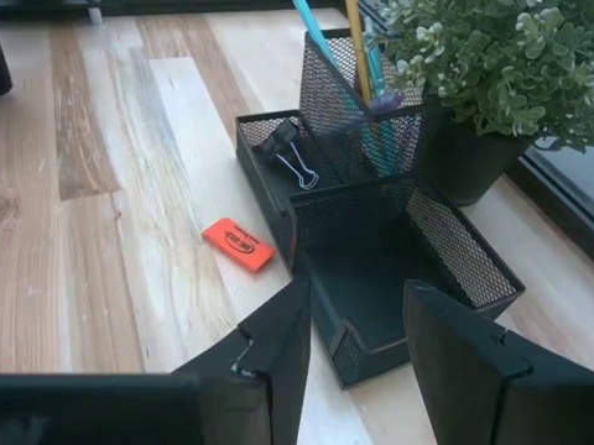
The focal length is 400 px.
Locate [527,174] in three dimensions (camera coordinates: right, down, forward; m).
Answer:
(0.202, -0.042, 0.339)

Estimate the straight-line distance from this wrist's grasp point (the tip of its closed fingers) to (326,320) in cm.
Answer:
13.5

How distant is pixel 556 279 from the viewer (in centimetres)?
28.3

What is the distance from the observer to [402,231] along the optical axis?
0.960 ft

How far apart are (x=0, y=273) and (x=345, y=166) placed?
0.734 ft

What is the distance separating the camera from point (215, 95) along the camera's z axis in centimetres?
39.2

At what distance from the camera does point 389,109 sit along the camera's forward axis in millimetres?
248

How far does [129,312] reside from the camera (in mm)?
238

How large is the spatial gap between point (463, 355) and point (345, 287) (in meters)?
0.192

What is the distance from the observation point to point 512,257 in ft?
0.960

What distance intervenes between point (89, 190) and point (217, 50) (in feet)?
0.781

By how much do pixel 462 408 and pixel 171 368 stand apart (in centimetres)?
18.2

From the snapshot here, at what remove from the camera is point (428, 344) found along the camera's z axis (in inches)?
3.34

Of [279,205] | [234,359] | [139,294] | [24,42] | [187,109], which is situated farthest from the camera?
[24,42]

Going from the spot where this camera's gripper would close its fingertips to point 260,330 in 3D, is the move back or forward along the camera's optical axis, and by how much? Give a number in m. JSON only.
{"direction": "back", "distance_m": 0.035}

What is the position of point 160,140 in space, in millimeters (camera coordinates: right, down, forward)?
(-113, -68, 341)

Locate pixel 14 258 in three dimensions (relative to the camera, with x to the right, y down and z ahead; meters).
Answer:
(-0.172, 0.022, 0.253)

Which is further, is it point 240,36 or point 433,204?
point 240,36

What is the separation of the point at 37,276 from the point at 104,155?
0.114 meters

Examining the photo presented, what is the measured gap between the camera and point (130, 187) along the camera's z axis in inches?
11.91

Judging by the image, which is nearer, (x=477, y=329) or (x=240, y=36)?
(x=477, y=329)

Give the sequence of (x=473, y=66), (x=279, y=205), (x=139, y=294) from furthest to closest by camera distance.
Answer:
(x=279, y=205)
(x=139, y=294)
(x=473, y=66)

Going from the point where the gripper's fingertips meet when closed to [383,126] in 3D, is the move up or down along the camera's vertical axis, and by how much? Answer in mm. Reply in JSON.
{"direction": "up", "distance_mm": 78}

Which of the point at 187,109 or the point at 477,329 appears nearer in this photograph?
the point at 477,329

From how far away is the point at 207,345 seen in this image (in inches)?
9.00

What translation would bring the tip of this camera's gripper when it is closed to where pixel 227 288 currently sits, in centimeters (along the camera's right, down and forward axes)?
(-6.1, 2.2, 14.6)

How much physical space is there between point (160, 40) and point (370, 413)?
16.98 inches
